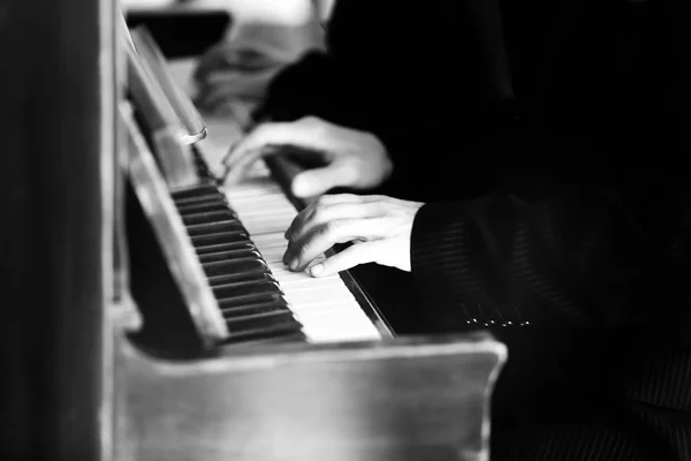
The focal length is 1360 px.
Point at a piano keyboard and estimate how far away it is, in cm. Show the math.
Position in the image: (260, 266)
Edges: (198, 153), (329, 340)
Size in pixels = √((329 - 198)² + (340 - 153)²) = 228 px
Physical size ≈ 28.9 cm
Distance = focal length × physical size / size in pixels = 1360 × 28.9 / 228 = 172.4 cm
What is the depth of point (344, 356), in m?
1.39
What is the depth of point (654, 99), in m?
1.94
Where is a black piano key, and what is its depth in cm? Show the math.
Position in the image: (266, 331)
Edges: (229, 337), (301, 325)
Size in pixels = √((301 - 229)² + (337 - 325)²) = 73 px
Physical size ≈ 8.2 cm
Distance = focal length × physical size / size in pixels = 1360 × 8.2 / 73 = 152.8 cm
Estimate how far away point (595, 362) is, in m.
1.94
